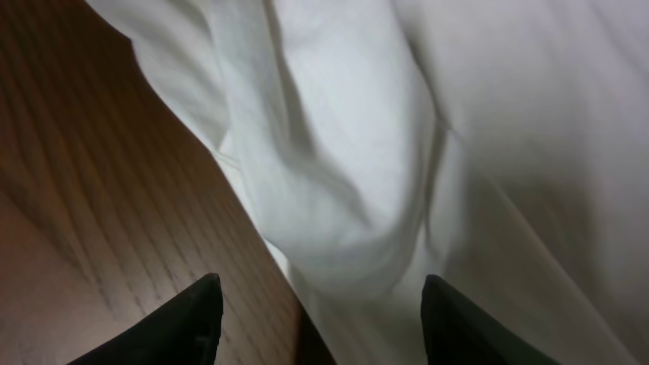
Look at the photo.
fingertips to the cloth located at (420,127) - 0.061 m
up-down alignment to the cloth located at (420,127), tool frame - up: 0.044 m
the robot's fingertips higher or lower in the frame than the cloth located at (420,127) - lower
